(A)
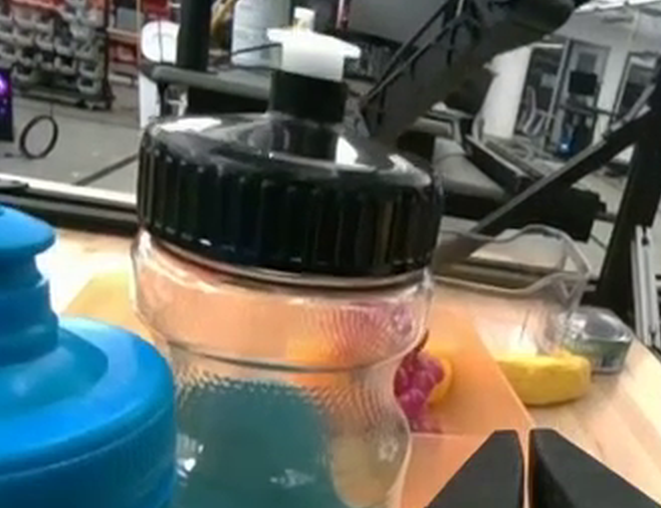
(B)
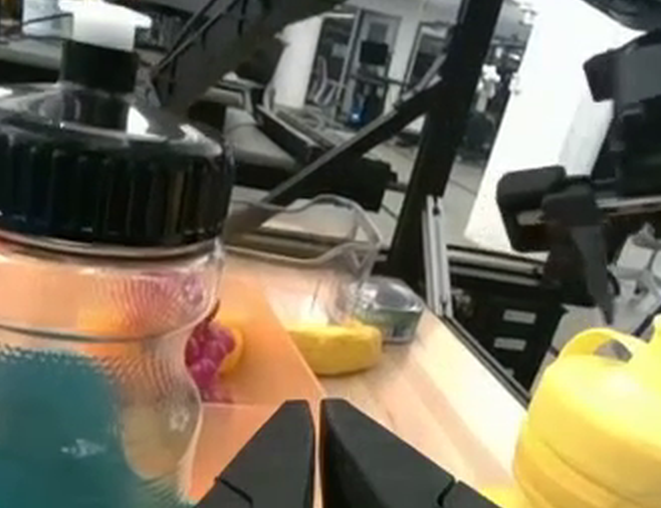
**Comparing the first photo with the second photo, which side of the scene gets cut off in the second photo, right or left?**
left

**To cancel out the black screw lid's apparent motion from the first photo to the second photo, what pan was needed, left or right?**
left

